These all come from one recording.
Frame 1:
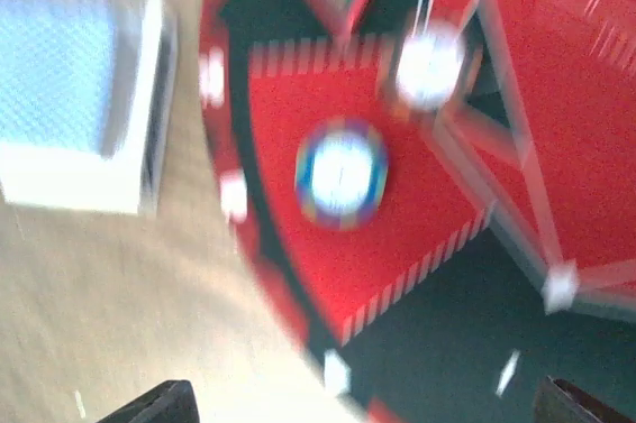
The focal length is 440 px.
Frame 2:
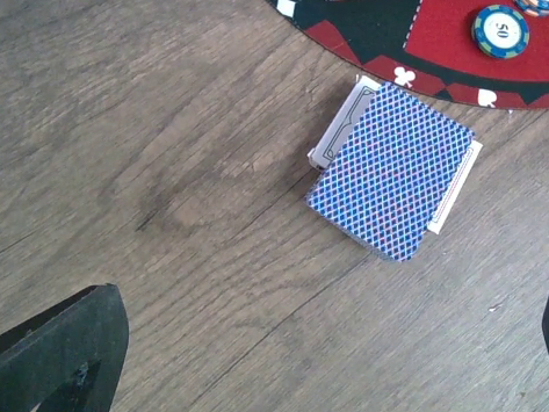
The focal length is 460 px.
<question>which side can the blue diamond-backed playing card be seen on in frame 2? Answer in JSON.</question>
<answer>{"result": "right"}</answer>
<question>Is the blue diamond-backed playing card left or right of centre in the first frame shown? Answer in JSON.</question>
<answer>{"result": "left"}</answer>
